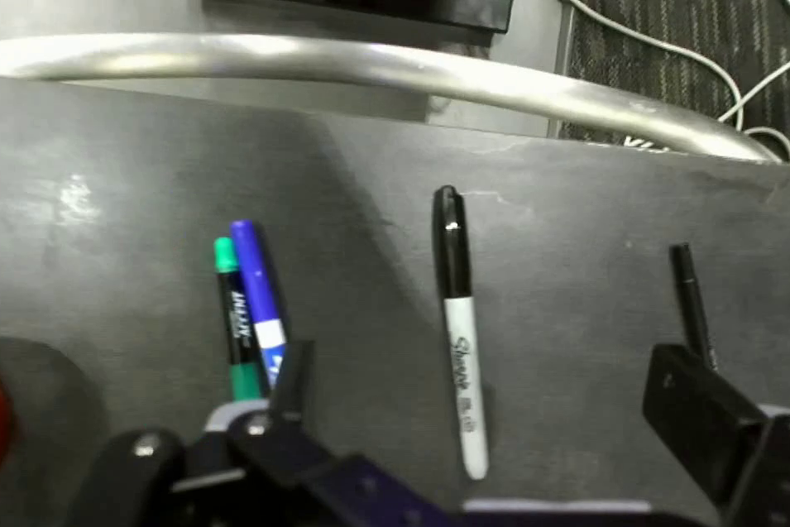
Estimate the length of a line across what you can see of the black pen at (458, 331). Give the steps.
True size: about 13.5 cm
Edges: (445, 186), (472, 478)
Size in the image = sqrt((472 - 445)^2 + (478 - 186)^2) = 293 px
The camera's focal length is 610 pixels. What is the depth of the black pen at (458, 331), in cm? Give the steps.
Depth = focal length * true size / size in the image = 610 * 13.5 / 293 = 28.1 cm
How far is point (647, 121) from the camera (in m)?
0.358
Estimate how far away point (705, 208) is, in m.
0.282
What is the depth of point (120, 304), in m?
0.280
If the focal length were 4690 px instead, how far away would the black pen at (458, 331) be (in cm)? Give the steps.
Depth = focal length * true size / size in the image = 4690 * 13.5 / 293 = 216.1 cm
